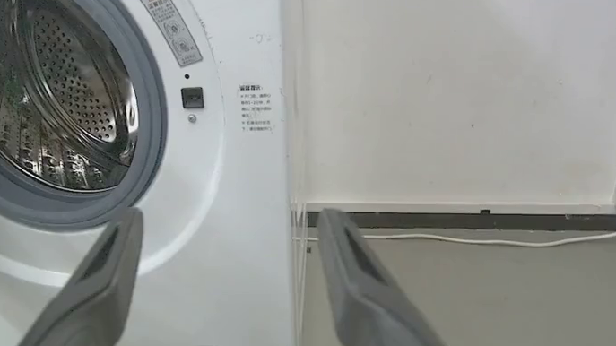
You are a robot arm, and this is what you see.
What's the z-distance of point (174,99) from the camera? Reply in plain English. Seen from the camera, point (174,99) lies at a depth of 46.3 cm.
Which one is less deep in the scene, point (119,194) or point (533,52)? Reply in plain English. Checking point (119,194) against point (533,52), the one with less depth is point (119,194).
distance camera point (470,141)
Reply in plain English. From where the picture was taken, point (470,141) is about 99.4 cm away.
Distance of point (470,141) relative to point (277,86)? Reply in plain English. The 3D distance between point (277,86) and point (470,141) comes to 66.3 cm.
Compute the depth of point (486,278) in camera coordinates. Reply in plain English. Relative to the camera, point (486,278) sits at a depth of 93.2 cm.
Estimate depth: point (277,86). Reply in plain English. As far as I can tell, point (277,86) is 43.4 cm from the camera.
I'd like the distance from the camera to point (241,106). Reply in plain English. The camera is separated from point (241,106) by 44.3 cm.
